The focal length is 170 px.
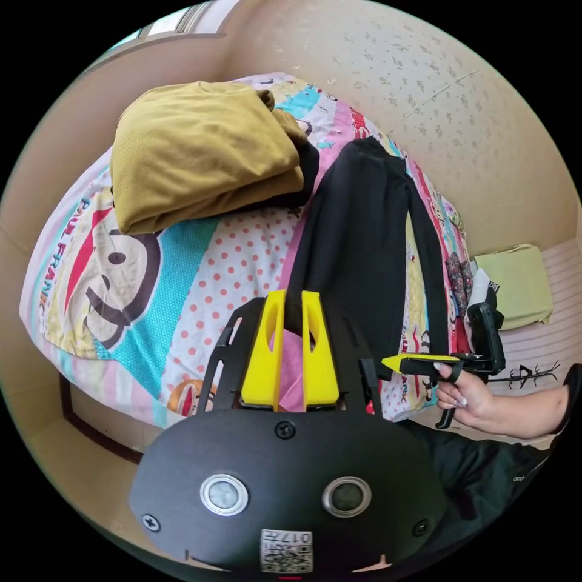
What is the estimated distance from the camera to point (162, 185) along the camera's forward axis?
0.148 metres

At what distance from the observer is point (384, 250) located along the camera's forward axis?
42.9cm

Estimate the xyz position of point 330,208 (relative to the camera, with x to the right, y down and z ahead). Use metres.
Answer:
(0.087, -0.208, 0.366)

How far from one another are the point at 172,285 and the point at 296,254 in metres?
0.222

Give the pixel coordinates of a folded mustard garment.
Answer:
[200, 151]

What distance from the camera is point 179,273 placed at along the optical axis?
230 mm

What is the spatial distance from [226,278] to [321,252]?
0.631 ft

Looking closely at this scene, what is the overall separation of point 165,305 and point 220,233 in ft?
0.502

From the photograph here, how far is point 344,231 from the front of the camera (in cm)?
37.8

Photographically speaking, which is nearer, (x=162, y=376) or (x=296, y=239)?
(x=162, y=376)

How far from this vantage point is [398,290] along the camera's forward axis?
0.431m

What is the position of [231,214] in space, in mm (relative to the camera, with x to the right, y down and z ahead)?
(-117, -155, 286)

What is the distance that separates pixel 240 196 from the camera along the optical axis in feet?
0.777

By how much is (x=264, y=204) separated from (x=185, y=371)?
31.9 centimetres

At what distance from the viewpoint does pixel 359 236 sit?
402 mm

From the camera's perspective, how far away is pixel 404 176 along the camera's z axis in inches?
25.21

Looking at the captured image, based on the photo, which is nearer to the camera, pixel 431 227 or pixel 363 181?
pixel 363 181

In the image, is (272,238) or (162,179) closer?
(162,179)
